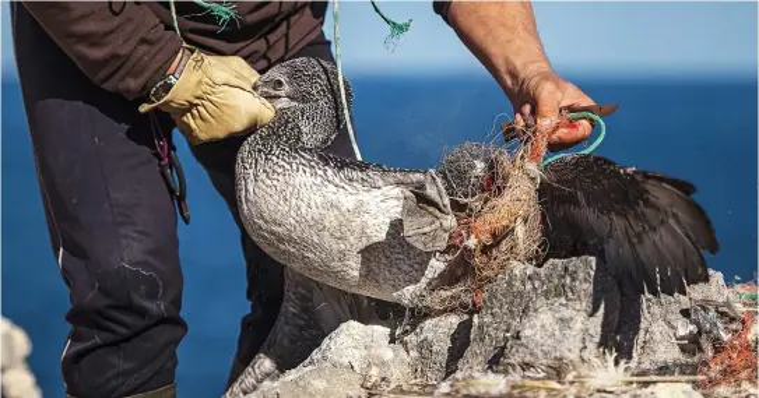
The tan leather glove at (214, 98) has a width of 0.1 m.
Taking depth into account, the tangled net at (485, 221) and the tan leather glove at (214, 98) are 0.4 m apart.
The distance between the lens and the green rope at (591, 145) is 1.9 m.
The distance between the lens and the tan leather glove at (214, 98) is 2.0 m.
